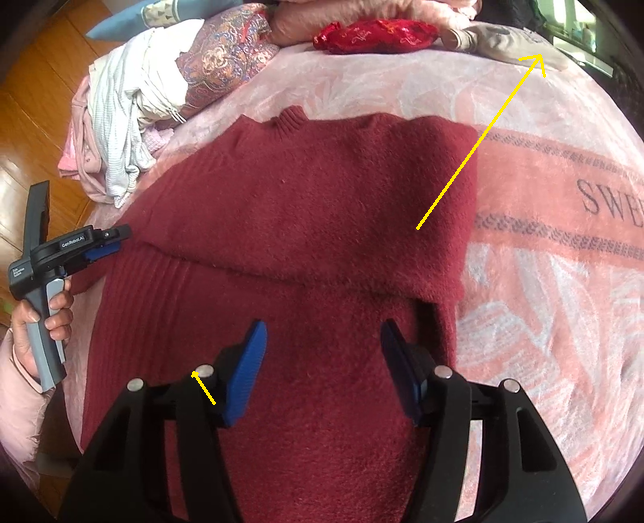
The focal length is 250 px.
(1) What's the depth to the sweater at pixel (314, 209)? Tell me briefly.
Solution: The sweater at pixel (314, 209) sits about 19.8 centimeters away.
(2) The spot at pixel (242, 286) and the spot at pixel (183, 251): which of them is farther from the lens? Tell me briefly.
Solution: the spot at pixel (183, 251)
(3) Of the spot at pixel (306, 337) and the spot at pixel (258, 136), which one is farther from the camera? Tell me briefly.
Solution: That would be the spot at pixel (258, 136).
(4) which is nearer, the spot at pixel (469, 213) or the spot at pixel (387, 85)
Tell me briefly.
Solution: The nearer one is the spot at pixel (469, 213).
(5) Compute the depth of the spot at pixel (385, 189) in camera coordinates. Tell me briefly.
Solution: Somewhere near 17.5 centimeters.
